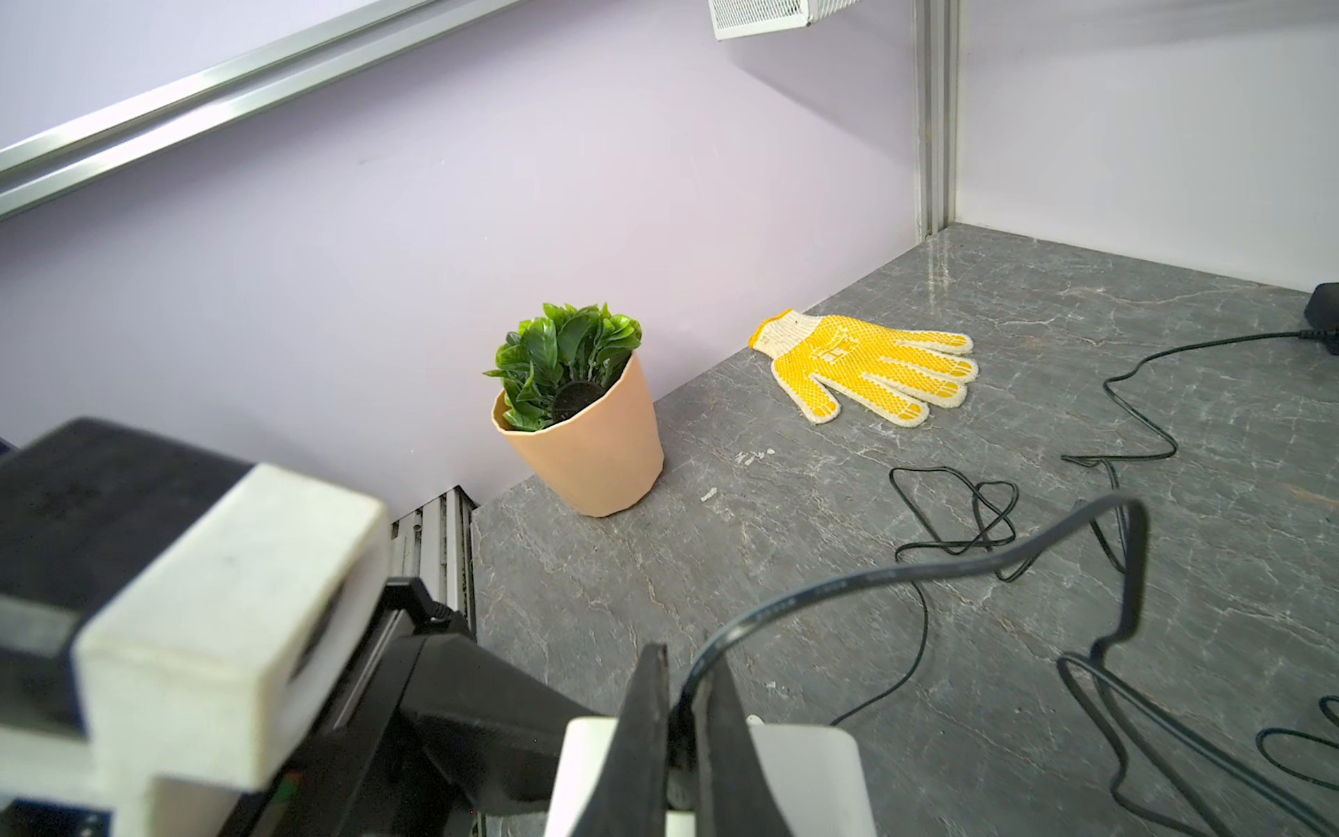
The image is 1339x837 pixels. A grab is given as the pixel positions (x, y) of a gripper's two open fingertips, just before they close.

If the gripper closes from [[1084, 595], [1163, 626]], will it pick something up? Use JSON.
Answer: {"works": false, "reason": "misses"}

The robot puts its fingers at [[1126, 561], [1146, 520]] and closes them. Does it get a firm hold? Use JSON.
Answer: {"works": false, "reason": "too_narrow"}

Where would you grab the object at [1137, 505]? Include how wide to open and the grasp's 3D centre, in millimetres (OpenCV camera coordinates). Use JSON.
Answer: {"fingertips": [[1091, 527], [1183, 544]], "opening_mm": 41, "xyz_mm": [276, 76, 283]}

